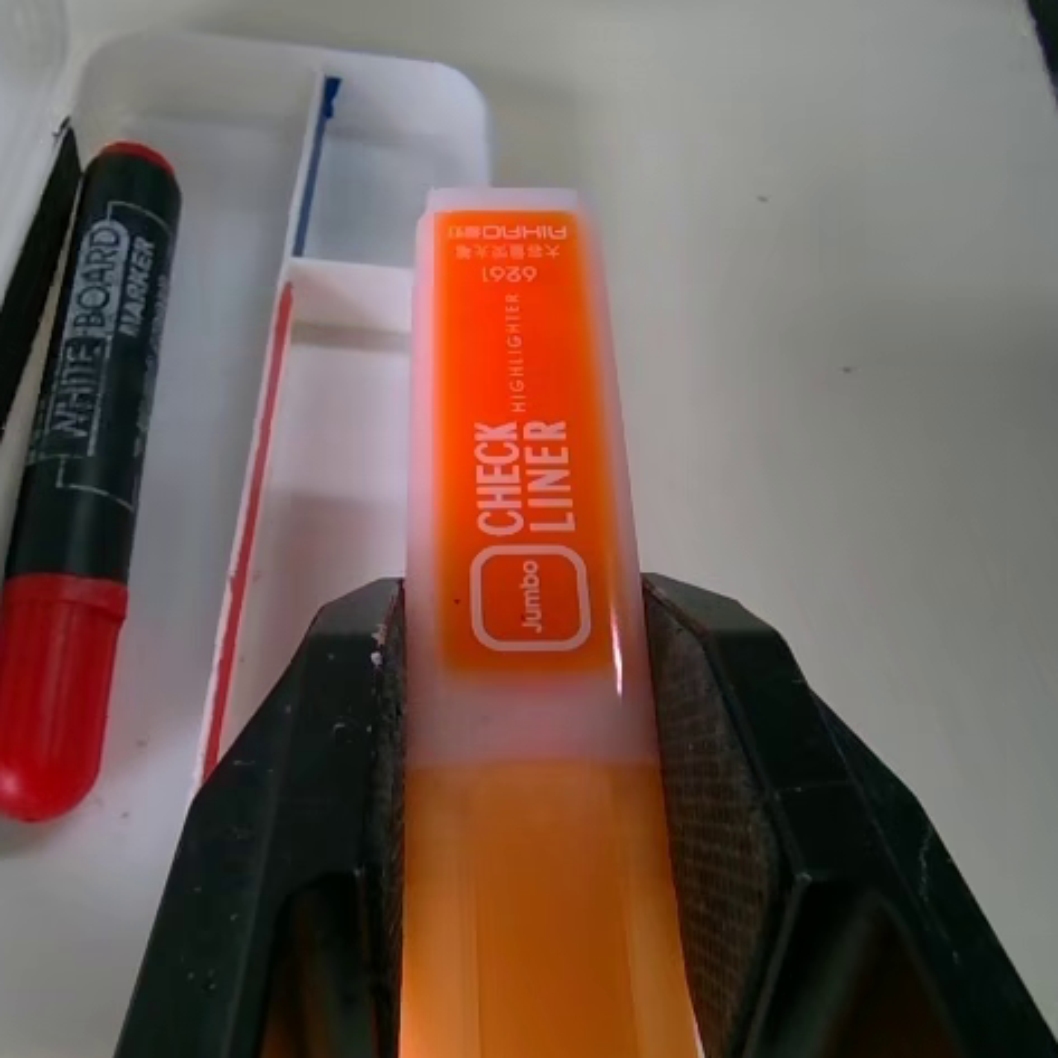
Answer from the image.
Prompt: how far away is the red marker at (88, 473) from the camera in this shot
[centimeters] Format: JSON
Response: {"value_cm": 13.8}

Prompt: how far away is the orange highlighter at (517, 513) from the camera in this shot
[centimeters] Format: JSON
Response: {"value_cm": 10.0}

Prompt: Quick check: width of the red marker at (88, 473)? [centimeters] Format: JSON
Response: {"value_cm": 1.7}

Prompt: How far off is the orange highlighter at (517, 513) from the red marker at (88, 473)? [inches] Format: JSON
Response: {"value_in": 2.9}

